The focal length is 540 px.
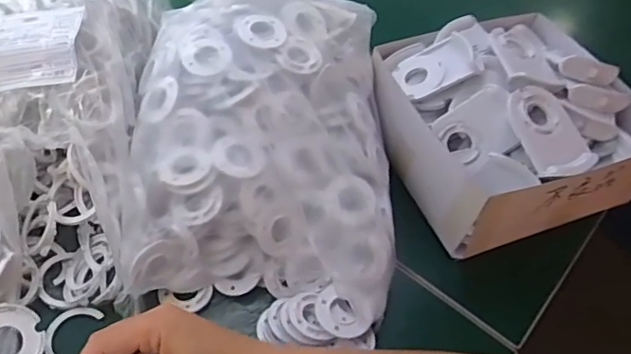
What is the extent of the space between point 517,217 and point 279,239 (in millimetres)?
201

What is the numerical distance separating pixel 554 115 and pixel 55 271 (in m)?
0.45

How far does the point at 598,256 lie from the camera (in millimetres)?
1628

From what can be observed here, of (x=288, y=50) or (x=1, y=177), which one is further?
(x=288, y=50)

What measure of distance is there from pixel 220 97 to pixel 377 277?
194 millimetres

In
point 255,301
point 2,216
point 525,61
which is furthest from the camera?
point 525,61

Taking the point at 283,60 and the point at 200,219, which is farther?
the point at 283,60

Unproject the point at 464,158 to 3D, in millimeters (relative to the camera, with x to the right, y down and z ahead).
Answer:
(132, -17, 502)

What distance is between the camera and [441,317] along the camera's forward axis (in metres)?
0.51

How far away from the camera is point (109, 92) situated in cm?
44.1

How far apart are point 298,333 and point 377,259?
8.6 centimetres

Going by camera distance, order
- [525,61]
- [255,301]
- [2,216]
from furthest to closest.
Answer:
[525,61] > [255,301] > [2,216]

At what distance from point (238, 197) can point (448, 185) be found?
0.18m

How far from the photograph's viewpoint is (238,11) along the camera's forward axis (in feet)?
1.64

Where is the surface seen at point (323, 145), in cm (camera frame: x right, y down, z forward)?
(0.5, -2.7, 46.5)

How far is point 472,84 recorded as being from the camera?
51.7 centimetres

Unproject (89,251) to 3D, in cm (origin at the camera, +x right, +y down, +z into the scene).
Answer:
(-19.3, 6.3, 44.8)

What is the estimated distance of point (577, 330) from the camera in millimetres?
1787

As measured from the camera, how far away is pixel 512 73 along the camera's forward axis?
1.651 feet

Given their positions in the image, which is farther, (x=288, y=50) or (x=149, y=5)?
(x=149, y=5)

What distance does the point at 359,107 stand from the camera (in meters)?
0.50

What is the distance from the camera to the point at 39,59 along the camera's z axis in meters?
0.43

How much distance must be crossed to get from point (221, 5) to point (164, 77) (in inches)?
3.78
